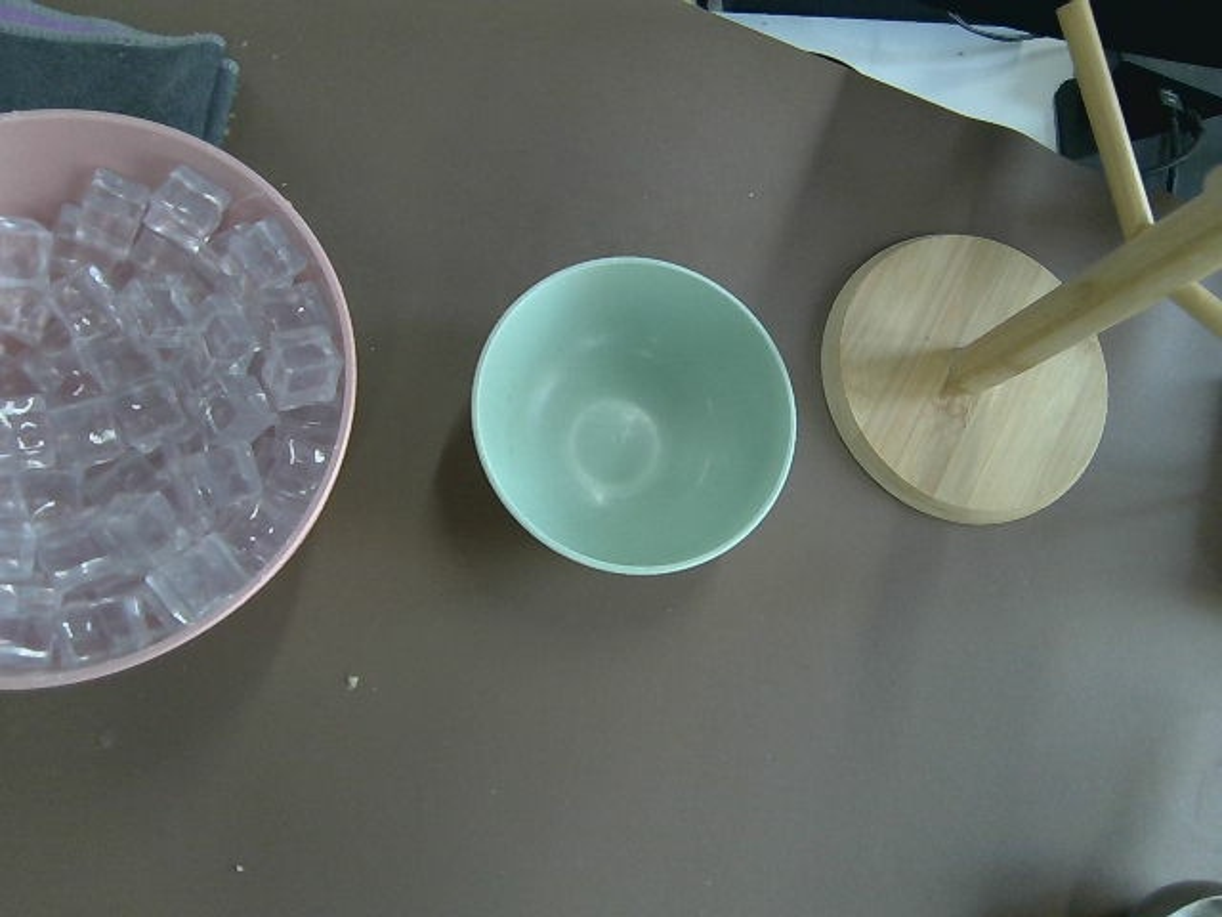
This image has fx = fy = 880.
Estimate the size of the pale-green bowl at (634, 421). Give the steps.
Physical span: about 13.3 cm
Edges: (472, 415), (795, 415)
Span in pixels = 795 - 472 = 323 px
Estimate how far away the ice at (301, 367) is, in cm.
32.4
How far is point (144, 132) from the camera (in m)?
0.315
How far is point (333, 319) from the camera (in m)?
0.313
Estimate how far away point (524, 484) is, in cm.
36.9
